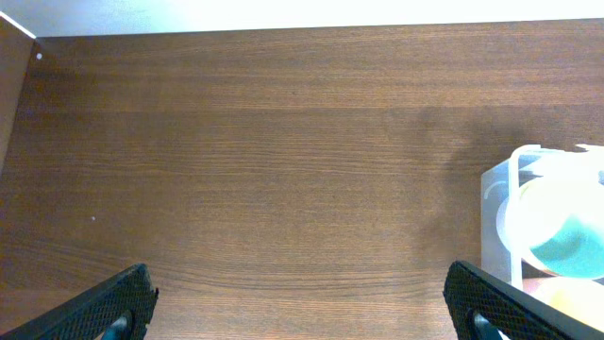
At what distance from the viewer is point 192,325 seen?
0.42 m

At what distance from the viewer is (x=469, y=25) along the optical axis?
497mm

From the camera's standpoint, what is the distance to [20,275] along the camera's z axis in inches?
18.07

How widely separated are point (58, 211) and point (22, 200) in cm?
6.7

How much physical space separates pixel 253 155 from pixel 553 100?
46.2 centimetres

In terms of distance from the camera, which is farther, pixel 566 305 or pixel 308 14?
pixel 308 14

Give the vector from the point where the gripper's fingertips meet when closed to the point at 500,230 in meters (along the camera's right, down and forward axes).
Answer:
(0.231, 0.037, 0.260)

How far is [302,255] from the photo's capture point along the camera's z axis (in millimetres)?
434

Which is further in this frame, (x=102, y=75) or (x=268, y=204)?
(x=102, y=75)

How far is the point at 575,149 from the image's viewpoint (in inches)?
17.17

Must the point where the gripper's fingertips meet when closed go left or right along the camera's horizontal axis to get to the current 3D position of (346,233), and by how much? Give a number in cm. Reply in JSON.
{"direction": "right", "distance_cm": 6.2}

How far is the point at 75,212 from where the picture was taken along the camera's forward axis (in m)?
0.48

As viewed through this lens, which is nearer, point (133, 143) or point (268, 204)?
point (268, 204)

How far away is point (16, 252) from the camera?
1.536 ft

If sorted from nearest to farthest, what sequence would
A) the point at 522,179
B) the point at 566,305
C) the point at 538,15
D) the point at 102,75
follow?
1. the point at 566,305
2. the point at 522,179
3. the point at 538,15
4. the point at 102,75

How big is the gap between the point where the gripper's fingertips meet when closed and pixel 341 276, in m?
0.35

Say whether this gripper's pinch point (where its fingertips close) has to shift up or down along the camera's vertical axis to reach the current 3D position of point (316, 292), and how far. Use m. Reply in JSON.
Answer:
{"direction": "down", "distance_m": 0.133}

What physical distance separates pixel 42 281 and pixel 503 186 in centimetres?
65.0

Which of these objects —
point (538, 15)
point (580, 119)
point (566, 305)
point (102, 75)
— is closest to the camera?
point (566, 305)

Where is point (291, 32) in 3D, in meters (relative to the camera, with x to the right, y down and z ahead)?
(-0.021, -0.235, 0.520)

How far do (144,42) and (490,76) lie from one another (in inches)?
22.96

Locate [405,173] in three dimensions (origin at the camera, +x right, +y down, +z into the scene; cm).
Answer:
(14.9, 0.4, 45.0)

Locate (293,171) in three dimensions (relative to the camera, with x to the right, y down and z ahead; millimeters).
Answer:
(-16, 1, 464)

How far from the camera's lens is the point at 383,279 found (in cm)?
41.8

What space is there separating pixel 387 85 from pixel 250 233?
0.31 meters

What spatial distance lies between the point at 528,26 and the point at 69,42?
792 millimetres

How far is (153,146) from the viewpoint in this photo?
1.614 ft
